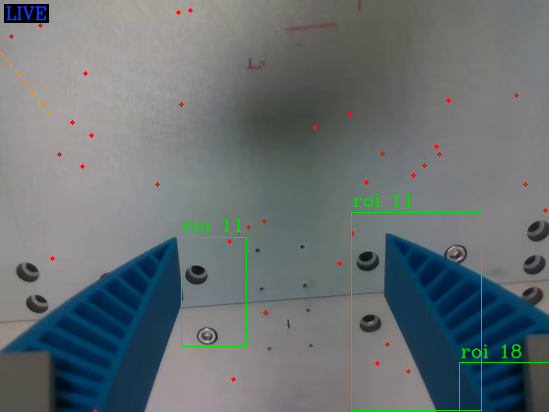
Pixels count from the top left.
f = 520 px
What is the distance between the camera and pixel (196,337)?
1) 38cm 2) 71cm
1
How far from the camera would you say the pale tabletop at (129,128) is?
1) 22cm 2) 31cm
2
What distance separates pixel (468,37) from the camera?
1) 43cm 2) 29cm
2
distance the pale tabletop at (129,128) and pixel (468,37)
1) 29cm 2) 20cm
2
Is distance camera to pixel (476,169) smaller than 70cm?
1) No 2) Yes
2
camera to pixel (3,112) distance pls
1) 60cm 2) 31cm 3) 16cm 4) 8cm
2
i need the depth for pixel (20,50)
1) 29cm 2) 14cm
1
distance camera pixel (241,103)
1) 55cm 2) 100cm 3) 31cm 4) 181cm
3
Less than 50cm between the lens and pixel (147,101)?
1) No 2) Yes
2
